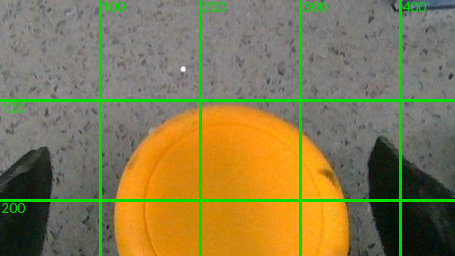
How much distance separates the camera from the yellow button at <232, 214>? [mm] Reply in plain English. Estimated at 74 mm.
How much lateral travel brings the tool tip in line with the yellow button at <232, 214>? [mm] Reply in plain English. Close to 3 mm to the right.
